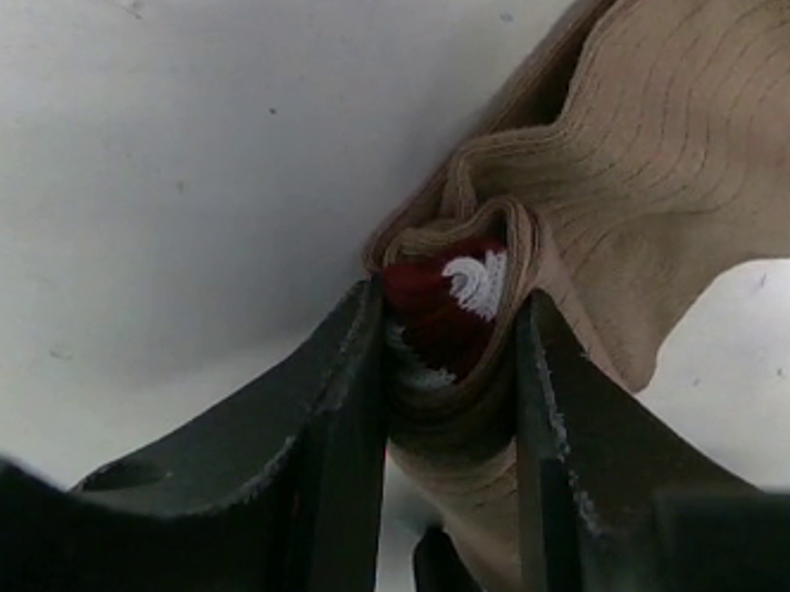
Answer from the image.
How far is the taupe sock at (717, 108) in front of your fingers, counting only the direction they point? 3.5 cm
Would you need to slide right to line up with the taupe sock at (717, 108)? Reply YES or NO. YES
